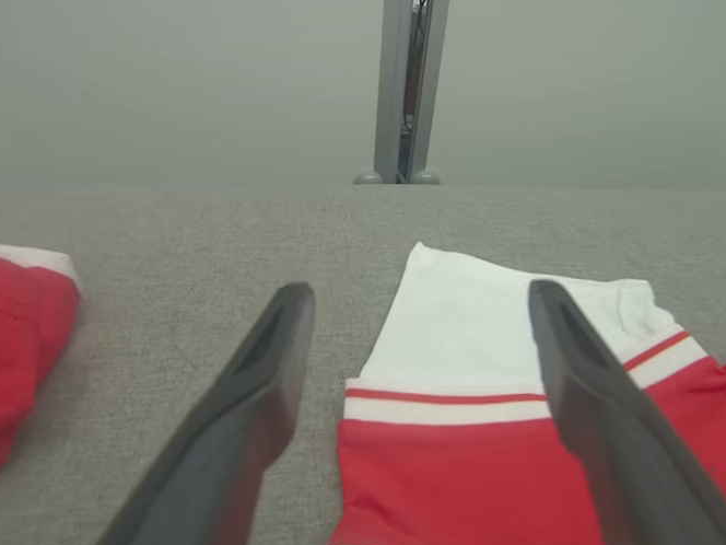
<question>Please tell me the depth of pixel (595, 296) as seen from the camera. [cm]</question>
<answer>approximately 25.5 cm</answer>
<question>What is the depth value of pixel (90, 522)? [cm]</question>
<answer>approximately 17.8 cm</answer>
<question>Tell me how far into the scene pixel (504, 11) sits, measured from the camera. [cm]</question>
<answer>approximately 59.2 cm</answer>
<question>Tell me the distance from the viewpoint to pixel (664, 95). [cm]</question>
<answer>approximately 65.2 cm</answer>
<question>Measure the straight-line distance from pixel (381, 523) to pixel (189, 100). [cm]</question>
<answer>approximately 56.8 cm</answer>
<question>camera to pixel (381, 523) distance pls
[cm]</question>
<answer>approximately 17.0 cm</answer>
